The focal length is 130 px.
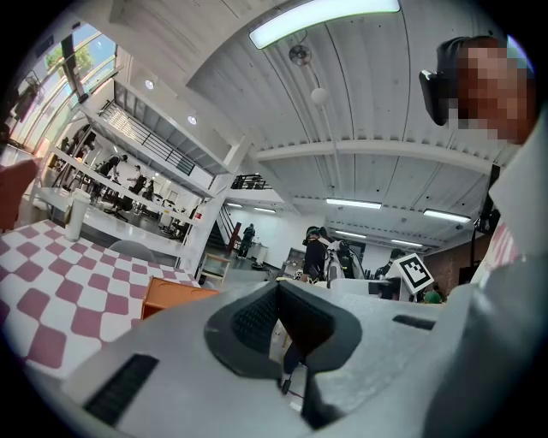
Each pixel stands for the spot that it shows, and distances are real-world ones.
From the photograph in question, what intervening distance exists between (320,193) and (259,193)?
97.99 inches

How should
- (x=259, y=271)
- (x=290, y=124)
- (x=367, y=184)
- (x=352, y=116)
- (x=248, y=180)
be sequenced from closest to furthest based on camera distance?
(x=352, y=116) → (x=290, y=124) → (x=367, y=184) → (x=259, y=271) → (x=248, y=180)

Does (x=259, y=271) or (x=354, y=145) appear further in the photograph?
(x=259, y=271)

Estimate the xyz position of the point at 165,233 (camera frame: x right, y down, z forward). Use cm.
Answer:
(-331.9, 47.7, 319.5)

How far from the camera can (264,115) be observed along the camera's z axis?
180.3 cm

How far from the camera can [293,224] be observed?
4726 mm

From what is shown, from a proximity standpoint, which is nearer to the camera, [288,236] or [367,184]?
[367,184]

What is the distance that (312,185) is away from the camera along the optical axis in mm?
3333

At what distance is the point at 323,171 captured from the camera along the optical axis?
8.730 ft

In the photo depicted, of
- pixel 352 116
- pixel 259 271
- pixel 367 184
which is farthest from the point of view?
pixel 259 271

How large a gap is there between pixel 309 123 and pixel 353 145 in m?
0.737

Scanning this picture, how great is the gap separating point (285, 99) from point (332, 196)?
2.723 metres

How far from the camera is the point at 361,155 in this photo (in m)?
1.851

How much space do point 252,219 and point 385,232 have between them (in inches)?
207.77

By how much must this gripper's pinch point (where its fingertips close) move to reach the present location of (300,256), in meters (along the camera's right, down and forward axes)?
(0.825, 1.269, 4.238)

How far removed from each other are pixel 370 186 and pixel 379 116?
5.402 feet

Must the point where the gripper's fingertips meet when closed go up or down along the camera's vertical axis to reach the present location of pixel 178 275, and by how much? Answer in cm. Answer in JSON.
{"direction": "down", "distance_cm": 23.4}

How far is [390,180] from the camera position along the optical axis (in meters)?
2.042

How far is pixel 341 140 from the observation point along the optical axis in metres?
1.738

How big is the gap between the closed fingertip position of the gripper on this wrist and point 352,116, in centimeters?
213.1

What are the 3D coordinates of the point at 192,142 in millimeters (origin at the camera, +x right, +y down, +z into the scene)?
(-1003, -910, 1263)

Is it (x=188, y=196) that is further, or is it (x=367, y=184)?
(x=188, y=196)

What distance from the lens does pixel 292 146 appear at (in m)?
2.230

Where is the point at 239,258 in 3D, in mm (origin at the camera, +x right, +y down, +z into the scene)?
(-1307, 1450, 4403)

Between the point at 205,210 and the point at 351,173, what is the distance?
2789 mm

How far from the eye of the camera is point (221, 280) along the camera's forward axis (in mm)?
1734

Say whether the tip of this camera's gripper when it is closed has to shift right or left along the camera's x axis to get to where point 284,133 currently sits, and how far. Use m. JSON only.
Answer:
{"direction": "right", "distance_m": 0.144}
